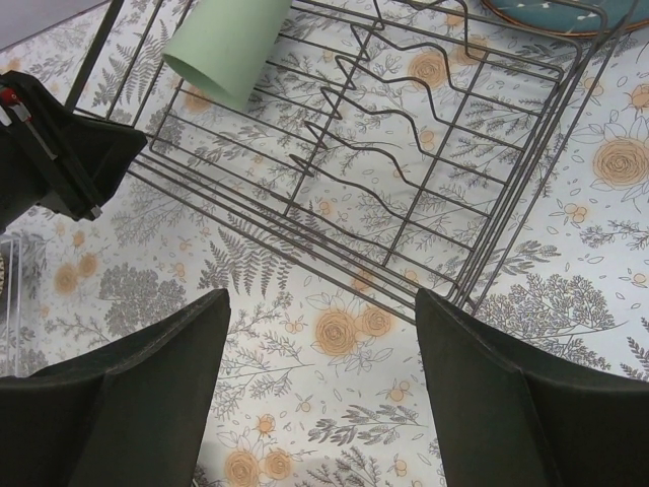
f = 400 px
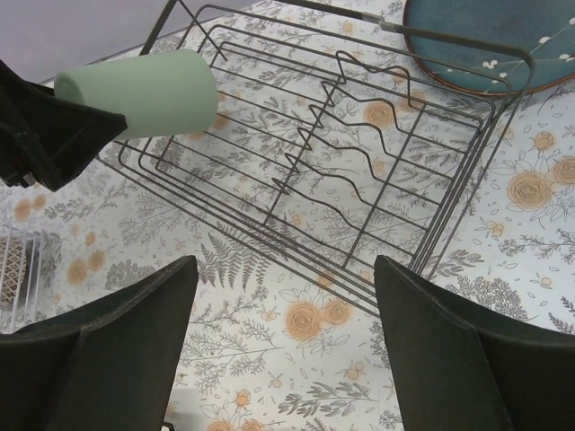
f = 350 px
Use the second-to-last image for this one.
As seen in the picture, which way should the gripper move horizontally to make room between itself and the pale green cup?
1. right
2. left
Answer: 1.
